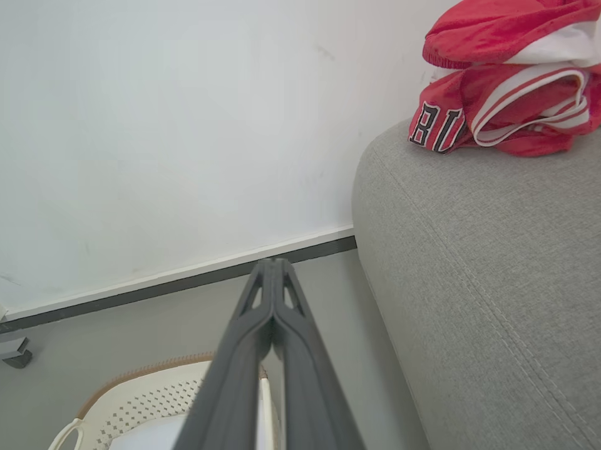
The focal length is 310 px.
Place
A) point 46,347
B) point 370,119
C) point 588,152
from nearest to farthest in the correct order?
point 588,152, point 370,119, point 46,347

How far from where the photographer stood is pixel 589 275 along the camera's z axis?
191mm

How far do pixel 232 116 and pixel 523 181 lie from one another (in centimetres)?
46.0

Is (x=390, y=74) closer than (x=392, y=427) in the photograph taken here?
No

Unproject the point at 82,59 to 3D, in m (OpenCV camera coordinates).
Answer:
(-0.360, -0.276, 0.483)

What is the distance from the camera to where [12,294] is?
745 millimetres

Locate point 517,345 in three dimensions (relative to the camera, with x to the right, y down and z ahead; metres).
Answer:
(0.136, 0.076, 0.191)

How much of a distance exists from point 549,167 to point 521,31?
0.108 m

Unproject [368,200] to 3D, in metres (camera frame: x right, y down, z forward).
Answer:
(0.088, -0.032, 0.417)

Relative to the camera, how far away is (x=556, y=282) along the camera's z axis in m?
0.198

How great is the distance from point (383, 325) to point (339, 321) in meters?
0.085

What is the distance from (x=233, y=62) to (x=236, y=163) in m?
0.177

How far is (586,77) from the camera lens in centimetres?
22.6

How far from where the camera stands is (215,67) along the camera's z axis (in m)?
0.516

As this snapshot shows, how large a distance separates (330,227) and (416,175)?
1.285 ft

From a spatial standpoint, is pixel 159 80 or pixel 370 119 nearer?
pixel 159 80

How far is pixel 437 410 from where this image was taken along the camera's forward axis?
257 millimetres

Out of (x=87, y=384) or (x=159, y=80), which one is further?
(x=87, y=384)

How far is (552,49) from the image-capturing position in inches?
8.73

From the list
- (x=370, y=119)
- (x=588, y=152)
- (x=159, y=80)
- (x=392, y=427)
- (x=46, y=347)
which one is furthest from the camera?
(x=46, y=347)

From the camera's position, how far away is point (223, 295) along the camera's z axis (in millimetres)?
743

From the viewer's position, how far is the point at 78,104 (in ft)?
1.698

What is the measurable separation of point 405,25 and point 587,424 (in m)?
0.556
